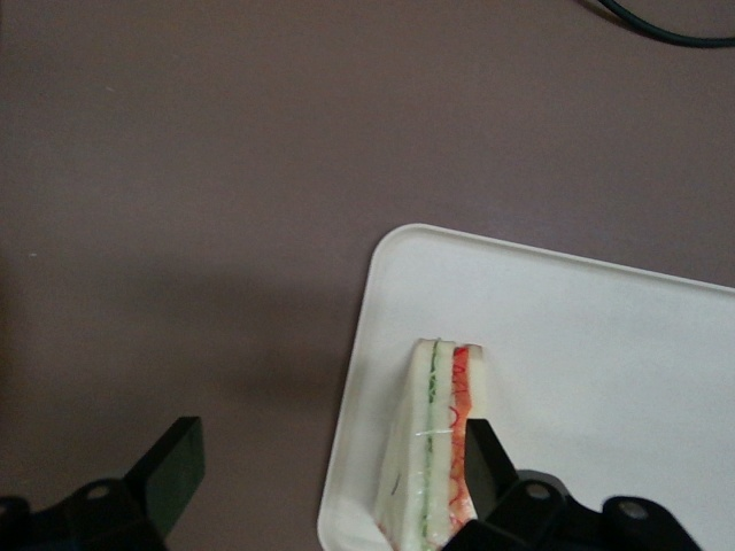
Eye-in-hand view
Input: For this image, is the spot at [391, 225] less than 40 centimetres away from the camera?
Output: yes
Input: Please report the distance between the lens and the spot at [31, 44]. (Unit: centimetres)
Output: 34.0 centimetres
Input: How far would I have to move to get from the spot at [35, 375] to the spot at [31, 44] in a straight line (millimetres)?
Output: 256 millimetres
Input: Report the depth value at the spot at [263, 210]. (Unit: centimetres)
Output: 33.9 centimetres
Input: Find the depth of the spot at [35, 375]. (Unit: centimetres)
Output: 34.8 centimetres
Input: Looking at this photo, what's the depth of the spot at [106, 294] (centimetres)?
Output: 34.5 centimetres
